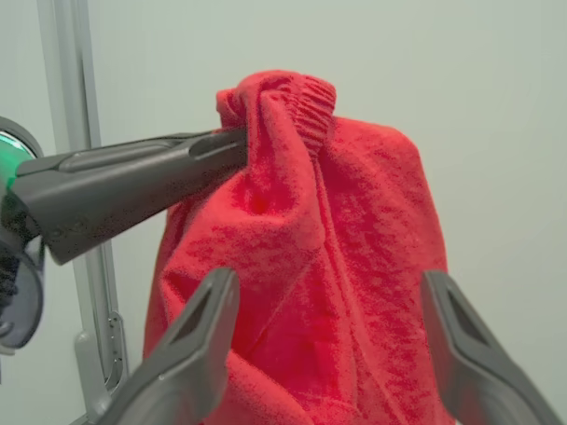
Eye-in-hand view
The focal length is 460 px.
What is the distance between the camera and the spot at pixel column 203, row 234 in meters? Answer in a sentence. It's 0.139m away.
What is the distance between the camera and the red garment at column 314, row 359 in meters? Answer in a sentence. It's 0.145m away.
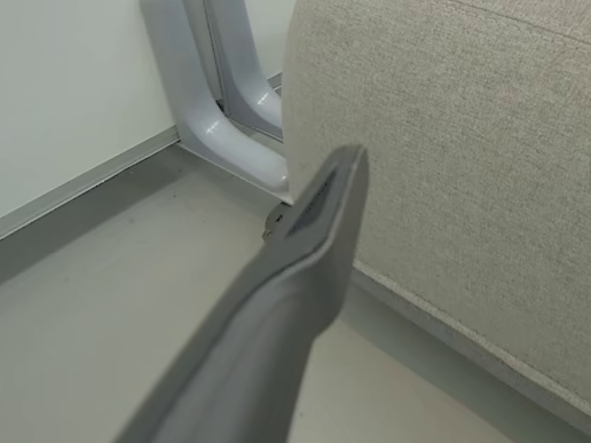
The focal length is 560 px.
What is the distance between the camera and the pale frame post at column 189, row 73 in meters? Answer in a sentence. It's 0.609m away.
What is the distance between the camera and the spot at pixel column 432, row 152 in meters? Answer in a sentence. It's 0.303m away.
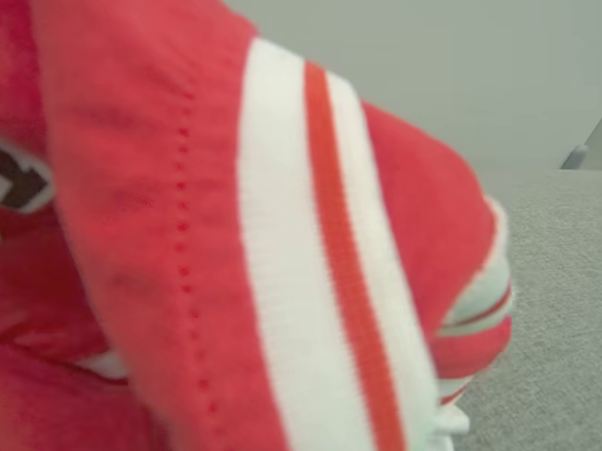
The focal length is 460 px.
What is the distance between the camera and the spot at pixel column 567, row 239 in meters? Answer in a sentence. It's 0.255m away.
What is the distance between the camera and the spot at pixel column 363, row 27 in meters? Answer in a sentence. It's 0.538m away.
